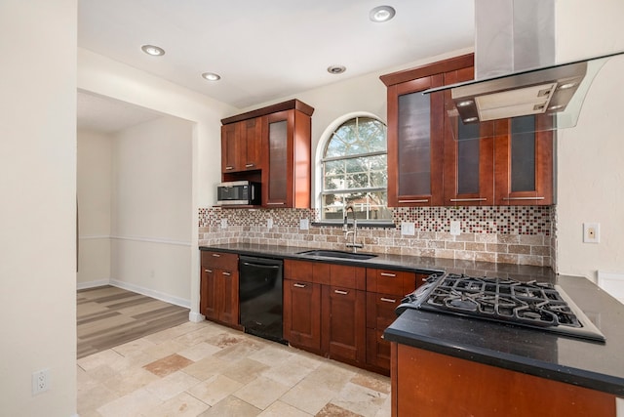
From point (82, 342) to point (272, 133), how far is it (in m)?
3.03

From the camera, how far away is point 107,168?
573 centimetres

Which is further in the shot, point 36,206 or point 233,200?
point 233,200

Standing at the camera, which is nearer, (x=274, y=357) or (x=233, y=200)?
(x=274, y=357)

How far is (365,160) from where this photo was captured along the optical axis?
341 cm

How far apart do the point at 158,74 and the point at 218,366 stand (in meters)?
3.01

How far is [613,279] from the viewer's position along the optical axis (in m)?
1.80

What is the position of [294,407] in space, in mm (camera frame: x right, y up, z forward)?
(-119, -1383, 2113)

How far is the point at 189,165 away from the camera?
438 centimetres

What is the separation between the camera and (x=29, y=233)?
1.76m

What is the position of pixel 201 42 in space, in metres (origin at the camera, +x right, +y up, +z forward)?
(-0.96, 1.44, 2.63)

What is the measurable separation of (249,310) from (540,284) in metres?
2.63

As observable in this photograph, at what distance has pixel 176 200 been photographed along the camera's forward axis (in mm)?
4551

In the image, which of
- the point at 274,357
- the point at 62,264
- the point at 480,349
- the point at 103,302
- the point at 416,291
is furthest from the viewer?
the point at 103,302

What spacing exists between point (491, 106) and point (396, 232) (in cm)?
176

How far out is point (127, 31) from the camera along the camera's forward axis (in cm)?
247

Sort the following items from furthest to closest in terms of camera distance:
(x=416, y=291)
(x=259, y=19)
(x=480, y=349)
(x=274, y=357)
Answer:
(x=274, y=357) > (x=259, y=19) > (x=416, y=291) > (x=480, y=349)

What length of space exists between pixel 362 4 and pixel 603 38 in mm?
1506

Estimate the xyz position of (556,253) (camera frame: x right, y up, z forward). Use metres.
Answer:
(1.62, -0.30, 2.02)

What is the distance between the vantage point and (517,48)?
134 cm

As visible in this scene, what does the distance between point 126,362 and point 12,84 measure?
7.66ft

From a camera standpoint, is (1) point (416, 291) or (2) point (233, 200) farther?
(2) point (233, 200)

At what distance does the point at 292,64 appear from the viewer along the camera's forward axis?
3.03 m
